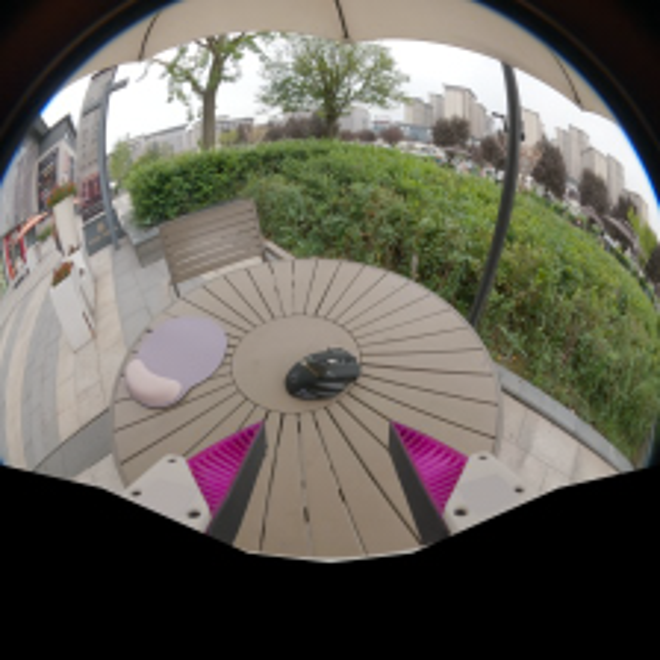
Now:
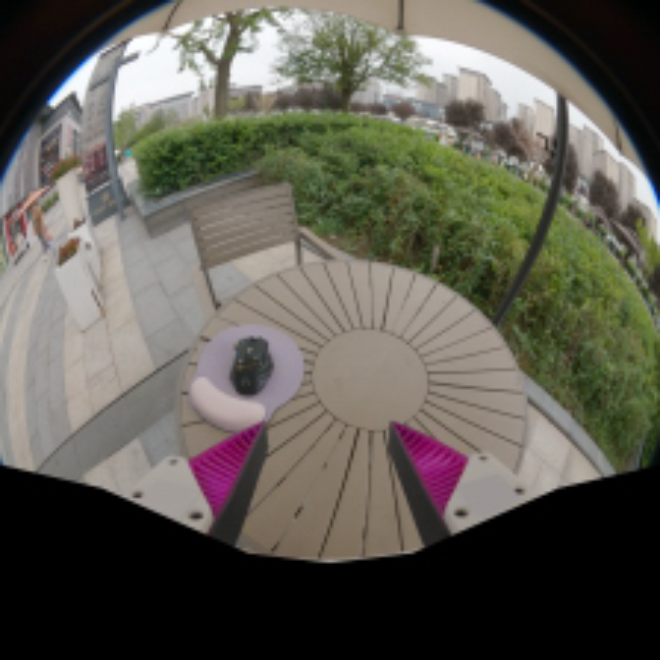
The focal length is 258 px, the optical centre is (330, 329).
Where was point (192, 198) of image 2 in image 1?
[180, 228]
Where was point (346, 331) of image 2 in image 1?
[276, 318]
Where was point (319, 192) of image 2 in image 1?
[298, 216]
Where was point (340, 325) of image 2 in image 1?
[271, 313]
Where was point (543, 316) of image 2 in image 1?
[534, 315]
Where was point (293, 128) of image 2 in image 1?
[276, 156]
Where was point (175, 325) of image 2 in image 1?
hidden
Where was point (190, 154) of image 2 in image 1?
[177, 184]
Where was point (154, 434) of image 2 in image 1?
hidden
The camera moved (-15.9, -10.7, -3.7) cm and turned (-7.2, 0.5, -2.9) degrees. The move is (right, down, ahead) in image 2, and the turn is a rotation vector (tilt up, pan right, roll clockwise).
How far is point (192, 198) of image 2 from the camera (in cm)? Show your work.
Match in image 1: (180, 228)
Lens distortion: too large to triangulate
Estimated depth ≈ 240.2 cm
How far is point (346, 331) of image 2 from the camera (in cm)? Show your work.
Match in image 1: (276, 318)
Lens distortion: small
Corrected for the turn = (276, 318) rotated by (7.2, -0.5, 2.9) degrees = (274, 282)
Disparity in x = 274 - 346 = -72 px
Pixels from centre = 274 - 330 = -56 px
Depth = (focal length × move right - pixels from centre × move ahead) / disparity = (258 × (-15.9) - (-56) × (-3.7)) / (-72) = (-4102.2 - 207.2) / (-72) = -4309.4 / (-72) = 59.9 cm
